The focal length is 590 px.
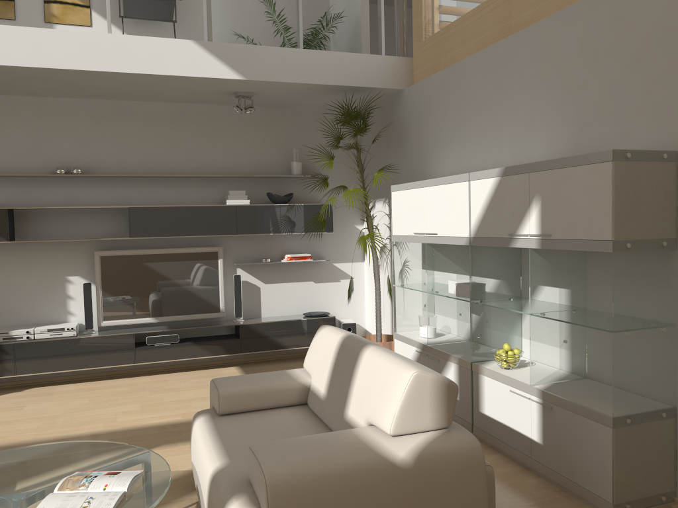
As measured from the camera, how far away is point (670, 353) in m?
2.86

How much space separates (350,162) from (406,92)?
1275mm

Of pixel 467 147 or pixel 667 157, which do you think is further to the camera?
pixel 467 147

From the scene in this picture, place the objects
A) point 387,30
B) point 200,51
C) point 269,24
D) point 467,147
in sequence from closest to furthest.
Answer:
point 467,147 → point 200,51 → point 269,24 → point 387,30

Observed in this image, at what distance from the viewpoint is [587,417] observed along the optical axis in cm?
292

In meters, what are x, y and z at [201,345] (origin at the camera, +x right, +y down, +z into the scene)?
(-1.36, 0.91, 5.80)

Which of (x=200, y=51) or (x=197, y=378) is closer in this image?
(x=200, y=51)

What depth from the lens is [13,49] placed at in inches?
175

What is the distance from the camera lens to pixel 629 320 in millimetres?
2766

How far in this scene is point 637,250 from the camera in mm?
2766

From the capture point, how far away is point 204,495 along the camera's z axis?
8.34 ft

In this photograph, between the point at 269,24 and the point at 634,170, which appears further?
the point at 269,24

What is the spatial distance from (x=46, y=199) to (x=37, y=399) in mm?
1842

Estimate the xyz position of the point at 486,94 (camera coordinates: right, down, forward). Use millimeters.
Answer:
(1080, -1172, 4304)

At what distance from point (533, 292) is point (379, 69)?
2.97 meters

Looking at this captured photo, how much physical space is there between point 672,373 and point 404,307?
7.99ft

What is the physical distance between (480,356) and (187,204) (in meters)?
3.45

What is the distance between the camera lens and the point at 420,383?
7.85ft

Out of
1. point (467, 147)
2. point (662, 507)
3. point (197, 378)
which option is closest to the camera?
point (662, 507)

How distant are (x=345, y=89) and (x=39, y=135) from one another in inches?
114

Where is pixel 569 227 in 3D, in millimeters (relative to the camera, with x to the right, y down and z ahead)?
(1171, -133, 2989)

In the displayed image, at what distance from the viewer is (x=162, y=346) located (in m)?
5.67

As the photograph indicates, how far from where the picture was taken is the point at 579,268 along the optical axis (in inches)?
134
